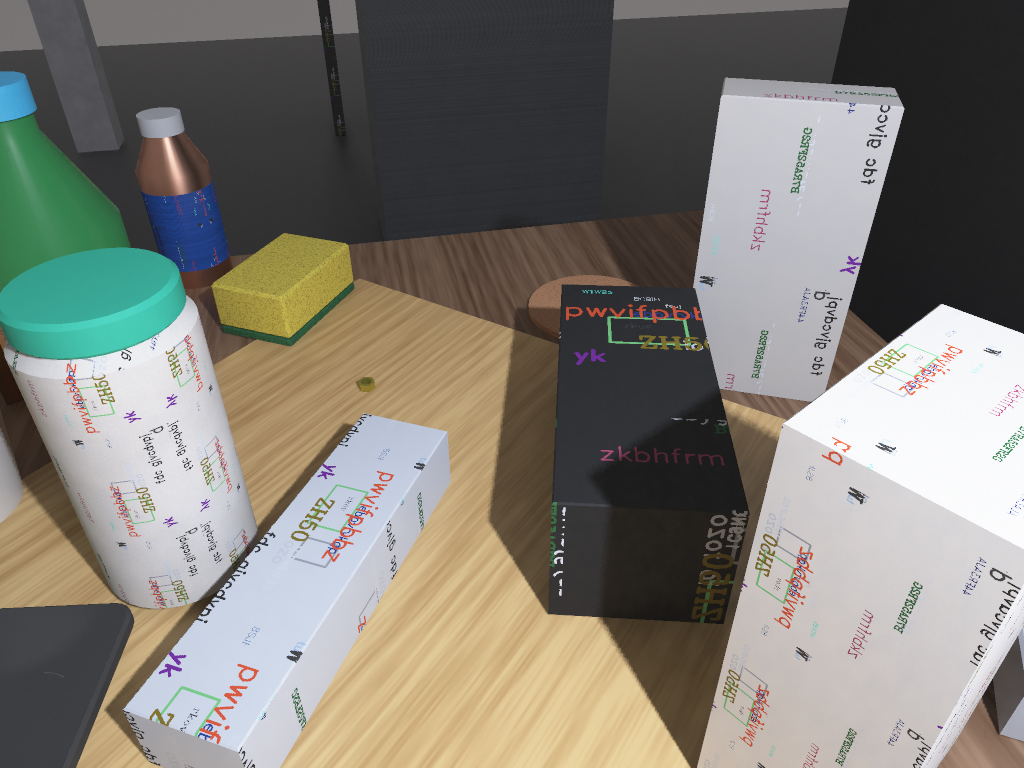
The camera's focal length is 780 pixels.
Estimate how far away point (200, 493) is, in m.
0.334
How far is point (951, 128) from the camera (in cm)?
57.4
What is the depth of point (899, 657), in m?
0.201
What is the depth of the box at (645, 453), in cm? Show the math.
Real size ≈ 7.8 cm
Opposite edges: (554, 449), (735, 457)
Size in the image = √((735 - 554)² + (457 - 449)²) = 181 px
Depth = focal length · real size / size in the image = 780 · 7.8 / 181 = 33.6 cm
